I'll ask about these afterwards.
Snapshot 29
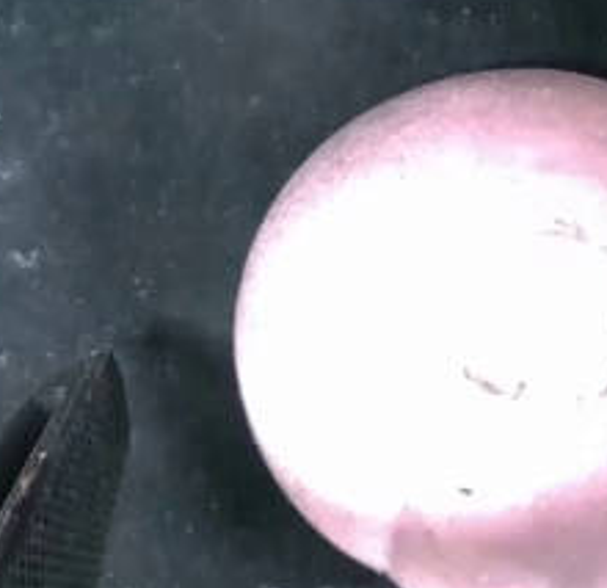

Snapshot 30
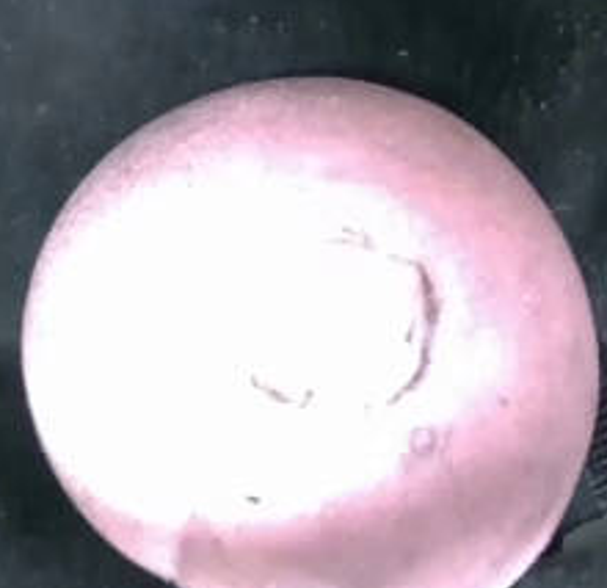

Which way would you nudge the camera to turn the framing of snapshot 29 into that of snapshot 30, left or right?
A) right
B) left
A
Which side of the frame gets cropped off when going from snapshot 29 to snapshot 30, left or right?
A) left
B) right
A
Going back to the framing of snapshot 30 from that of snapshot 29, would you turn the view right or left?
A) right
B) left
A
